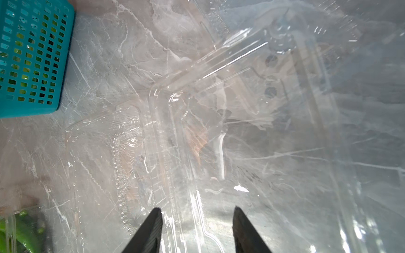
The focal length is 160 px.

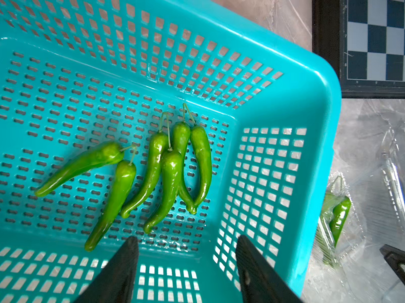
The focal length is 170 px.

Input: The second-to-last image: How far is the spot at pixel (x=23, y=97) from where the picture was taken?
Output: 240 millimetres.
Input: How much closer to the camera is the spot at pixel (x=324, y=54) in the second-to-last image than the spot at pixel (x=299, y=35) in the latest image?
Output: 107 millimetres.
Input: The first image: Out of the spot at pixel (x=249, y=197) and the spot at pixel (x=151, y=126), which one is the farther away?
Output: The spot at pixel (x=151, y=126).
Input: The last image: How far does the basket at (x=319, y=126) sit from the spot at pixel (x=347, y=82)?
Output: 153 millimetres.
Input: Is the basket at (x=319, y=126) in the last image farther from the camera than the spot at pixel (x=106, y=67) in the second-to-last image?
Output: Nope.
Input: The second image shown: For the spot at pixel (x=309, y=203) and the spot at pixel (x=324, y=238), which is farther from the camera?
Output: The spot at pixel (x=324, y=238).
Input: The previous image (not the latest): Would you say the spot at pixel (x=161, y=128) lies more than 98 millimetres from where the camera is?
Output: Yep.
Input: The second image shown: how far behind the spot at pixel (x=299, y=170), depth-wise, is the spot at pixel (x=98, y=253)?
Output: 31 millimetres.
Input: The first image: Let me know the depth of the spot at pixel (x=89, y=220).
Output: 253 millimetres.
